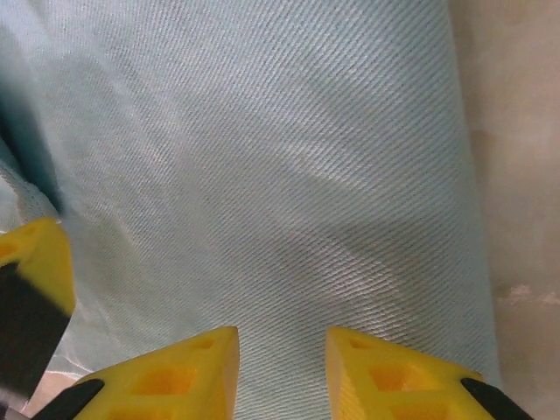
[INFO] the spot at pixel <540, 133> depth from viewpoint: 82 mm
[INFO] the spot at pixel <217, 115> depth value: 111 mm
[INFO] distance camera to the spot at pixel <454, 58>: 79 mm
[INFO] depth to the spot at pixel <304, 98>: 95 mm
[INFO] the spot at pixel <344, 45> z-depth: 84 mm
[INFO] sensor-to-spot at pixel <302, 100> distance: 95 mm
